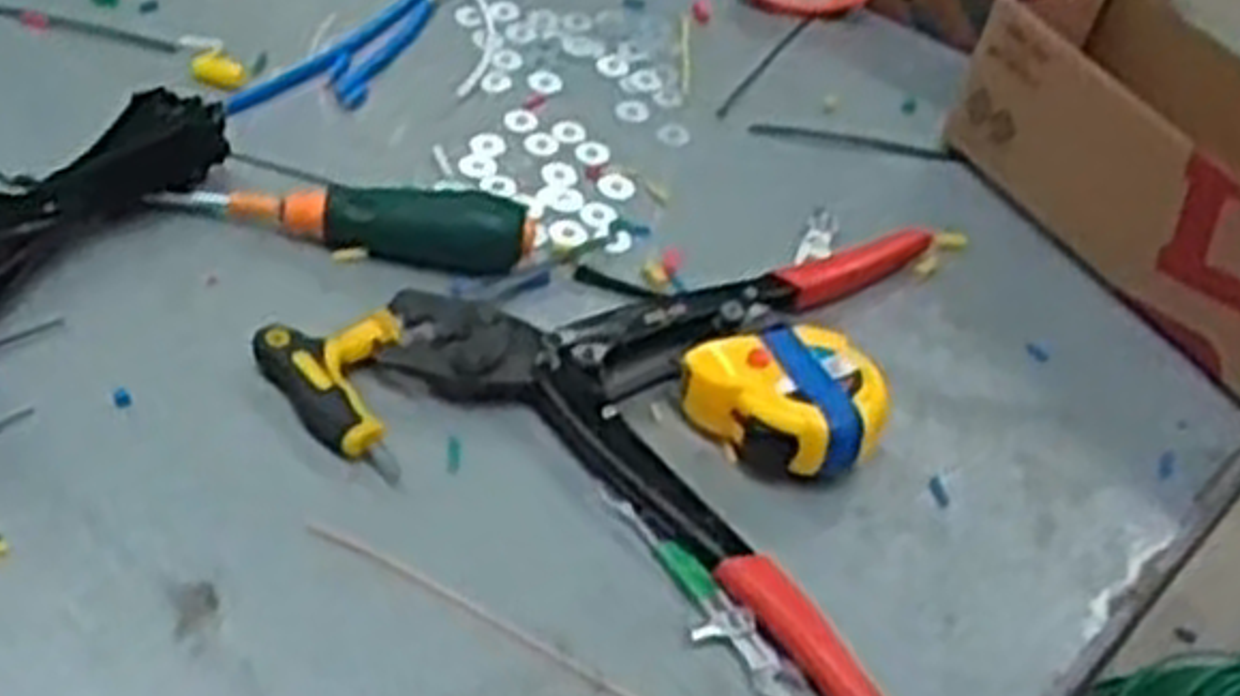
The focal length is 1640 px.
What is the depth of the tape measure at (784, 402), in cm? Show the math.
Endpoints: (679, 402), (890, 402)
True size ~ 8.7 cm
Size in the image = 890 - 679 = 211 px
Depth = focal length * true size / size in the image = 1640 * 8.7 / 211 = 67.6 cm
